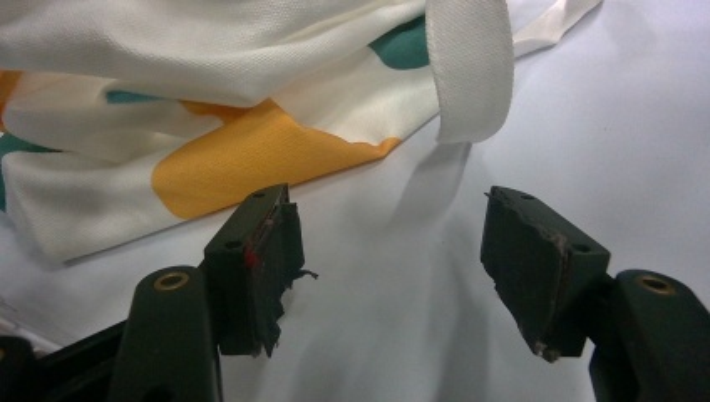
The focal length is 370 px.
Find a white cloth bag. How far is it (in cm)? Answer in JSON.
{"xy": [208, 51], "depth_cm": 11.1}
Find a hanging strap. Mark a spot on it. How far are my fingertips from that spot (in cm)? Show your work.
Where the fingertips would meet: at (386, 225), depth: about 11.4 cm
Hanging strap: at (469, 69), depth: about 10.0 cm
Ahead = object depth - fingertip depth = 10.0 - 11.4 = -1.4 cm
Right of the fingertips: about 2.2 cm
Down from the fingertips: about -4.4 cm
Distance = sqrt(ahead^2 + right^2 + down^2) = sqrt((-1.4)^2 + 2.2^2 + (-4.4)^2) = 5.1 cm
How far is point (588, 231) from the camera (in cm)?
13.1
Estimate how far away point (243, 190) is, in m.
0.139
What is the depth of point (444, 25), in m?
0.098
